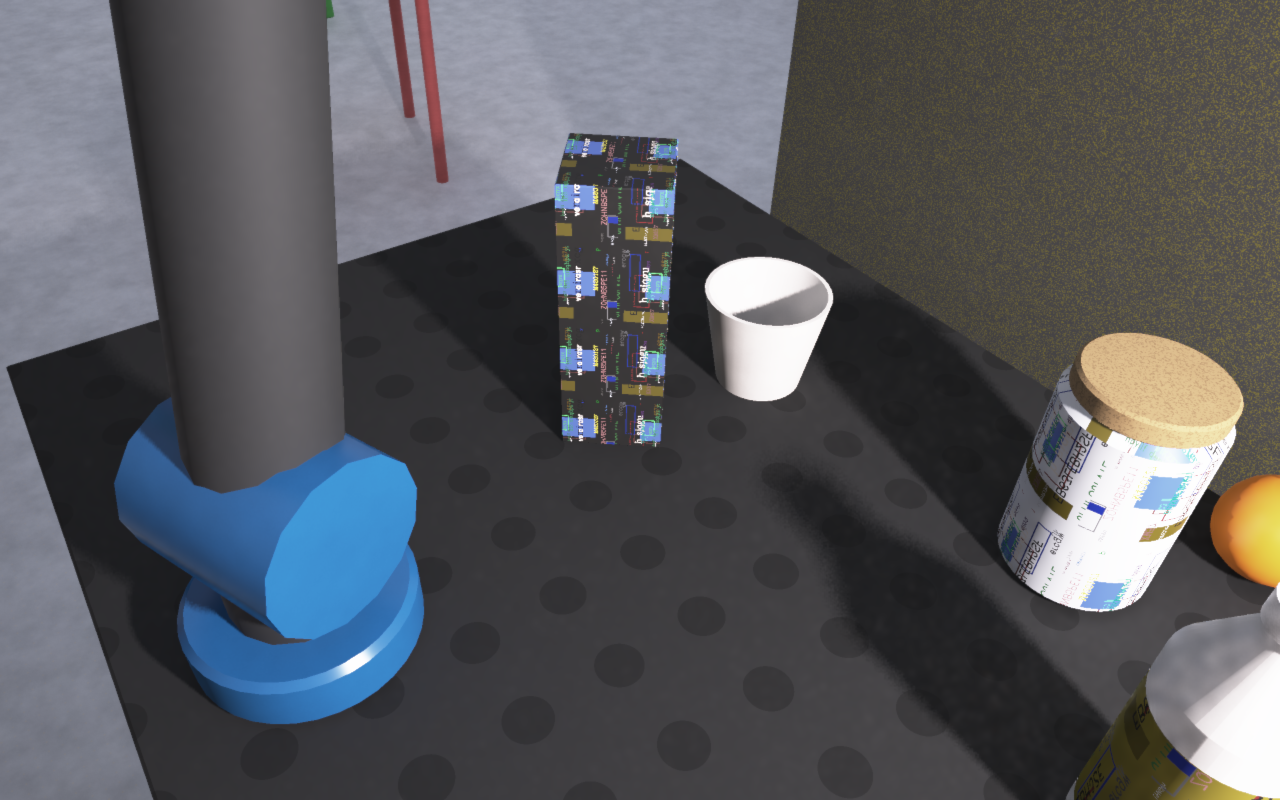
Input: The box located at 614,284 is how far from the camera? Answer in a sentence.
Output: That's 562 mm.
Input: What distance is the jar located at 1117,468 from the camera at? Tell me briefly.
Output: About 479 mm from the camera.
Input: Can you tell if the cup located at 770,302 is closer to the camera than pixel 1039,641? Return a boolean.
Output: False
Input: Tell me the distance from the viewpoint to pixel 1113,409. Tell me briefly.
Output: Depth: 469 mm.
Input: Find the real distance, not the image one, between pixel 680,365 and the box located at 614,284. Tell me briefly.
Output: Estimated: 167 mm.
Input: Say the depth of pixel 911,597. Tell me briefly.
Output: 555 mm, roughly.
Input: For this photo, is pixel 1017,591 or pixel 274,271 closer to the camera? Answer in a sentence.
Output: Pixel 274,271 is closer.
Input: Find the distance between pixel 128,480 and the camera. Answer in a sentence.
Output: The camera is 436 mm from pixel 128,480.
